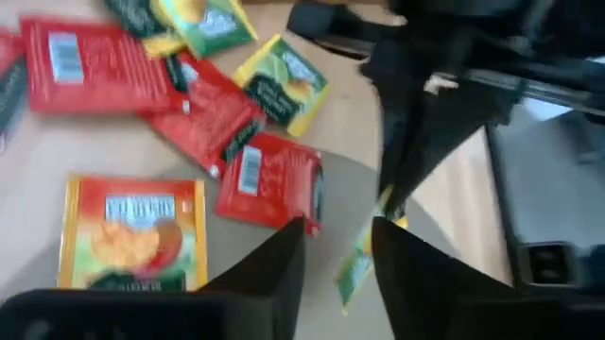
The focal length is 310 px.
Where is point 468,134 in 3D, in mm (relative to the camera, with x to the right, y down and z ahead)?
(76, -18, 142)

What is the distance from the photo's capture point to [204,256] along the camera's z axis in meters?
0.169

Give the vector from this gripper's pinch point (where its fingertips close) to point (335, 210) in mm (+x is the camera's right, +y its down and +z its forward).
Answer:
(12, 9, 123)

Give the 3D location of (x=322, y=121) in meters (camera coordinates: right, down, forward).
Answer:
(0.014, -0.043, 0.257)

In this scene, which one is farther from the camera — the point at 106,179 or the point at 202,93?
the point at 202,93

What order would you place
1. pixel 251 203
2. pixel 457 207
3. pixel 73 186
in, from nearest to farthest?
pixel 73 186, pixel 251 203, pixel 457 207

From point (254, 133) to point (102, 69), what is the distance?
93mm

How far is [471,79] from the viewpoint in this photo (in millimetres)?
132

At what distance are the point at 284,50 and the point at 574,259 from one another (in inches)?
13.56

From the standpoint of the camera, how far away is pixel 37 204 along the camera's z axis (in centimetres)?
14.2

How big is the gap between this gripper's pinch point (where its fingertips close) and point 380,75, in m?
0.086

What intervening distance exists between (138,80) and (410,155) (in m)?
0.158

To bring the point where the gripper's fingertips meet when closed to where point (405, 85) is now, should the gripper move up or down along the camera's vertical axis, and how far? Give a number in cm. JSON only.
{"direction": "up", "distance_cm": 6.2}

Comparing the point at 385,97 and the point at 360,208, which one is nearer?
the point at 385,97

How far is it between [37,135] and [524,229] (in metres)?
0.452

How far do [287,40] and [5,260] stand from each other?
23.4 centimetres

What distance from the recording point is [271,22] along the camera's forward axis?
0.262 metres

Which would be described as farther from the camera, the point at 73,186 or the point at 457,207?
the point at 457,207

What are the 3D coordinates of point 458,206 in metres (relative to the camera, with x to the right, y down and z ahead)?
(0.162, 0.035, 0.321)

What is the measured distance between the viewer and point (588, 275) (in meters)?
0.298

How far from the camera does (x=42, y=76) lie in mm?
152

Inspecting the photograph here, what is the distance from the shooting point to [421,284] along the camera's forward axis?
0.061m

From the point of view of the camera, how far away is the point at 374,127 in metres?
0.290

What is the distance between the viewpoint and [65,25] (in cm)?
16.9

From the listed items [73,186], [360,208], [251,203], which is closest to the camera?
[73,186]

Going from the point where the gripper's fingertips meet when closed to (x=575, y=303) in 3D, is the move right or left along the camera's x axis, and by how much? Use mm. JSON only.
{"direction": "right", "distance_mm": 20}
